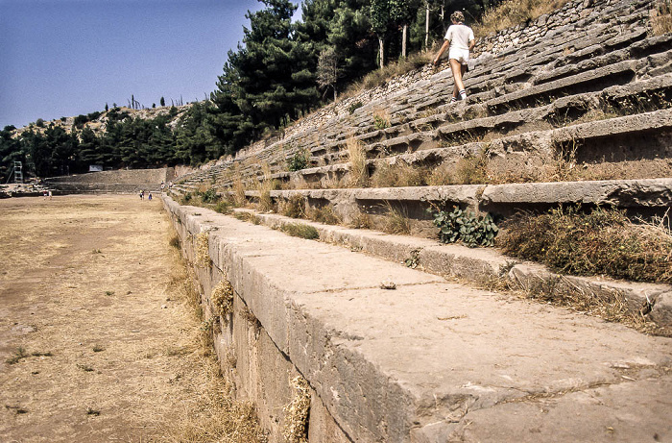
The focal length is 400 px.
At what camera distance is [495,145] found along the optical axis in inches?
120

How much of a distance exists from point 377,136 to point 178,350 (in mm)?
4331

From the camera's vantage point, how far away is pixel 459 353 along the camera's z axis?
1.29 meters

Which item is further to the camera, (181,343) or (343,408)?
(181,343)

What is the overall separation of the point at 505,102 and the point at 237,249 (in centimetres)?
327

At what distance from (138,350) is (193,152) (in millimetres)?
41146

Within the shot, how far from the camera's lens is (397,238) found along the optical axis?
10.4 ft

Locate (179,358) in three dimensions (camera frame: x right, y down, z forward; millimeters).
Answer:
(-1579, 1381, 4039)

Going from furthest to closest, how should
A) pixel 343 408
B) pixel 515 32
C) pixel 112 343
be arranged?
pixel 515 32, pixel 112 343, pixel 343 408

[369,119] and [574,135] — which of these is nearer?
[574,135]

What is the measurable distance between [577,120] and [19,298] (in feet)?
23.3

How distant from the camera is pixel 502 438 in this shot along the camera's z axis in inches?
35.4

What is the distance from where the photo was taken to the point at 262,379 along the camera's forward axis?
2426mm

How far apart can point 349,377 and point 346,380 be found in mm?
34

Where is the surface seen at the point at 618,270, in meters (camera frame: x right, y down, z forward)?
(1.23, 0.21, 1.75)

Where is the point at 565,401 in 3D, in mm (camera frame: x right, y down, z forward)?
(590, 461, 1030)

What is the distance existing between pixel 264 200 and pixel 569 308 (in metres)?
5.47

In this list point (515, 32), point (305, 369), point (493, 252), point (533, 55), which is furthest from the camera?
point (515, 32)

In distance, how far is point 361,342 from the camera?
54.6 inches

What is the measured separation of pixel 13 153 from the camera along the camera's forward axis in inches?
2537

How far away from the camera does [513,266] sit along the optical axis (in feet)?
6.96

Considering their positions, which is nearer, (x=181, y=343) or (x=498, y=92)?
(x=181, y=343)

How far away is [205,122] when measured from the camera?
37.4 meters
